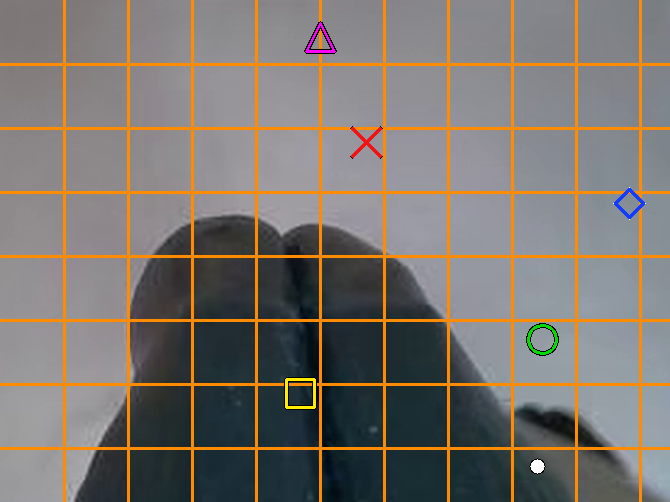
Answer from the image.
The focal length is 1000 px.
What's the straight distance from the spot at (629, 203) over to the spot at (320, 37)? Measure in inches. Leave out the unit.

8.6

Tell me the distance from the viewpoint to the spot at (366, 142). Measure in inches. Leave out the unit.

25.2

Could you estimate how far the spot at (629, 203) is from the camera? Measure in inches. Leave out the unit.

25.2

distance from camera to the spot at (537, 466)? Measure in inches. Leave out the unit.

2.7

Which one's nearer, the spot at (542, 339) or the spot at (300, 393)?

spot at (300, 393)

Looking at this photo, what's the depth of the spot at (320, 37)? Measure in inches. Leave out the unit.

25.0

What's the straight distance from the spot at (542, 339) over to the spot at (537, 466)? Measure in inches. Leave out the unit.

23.2

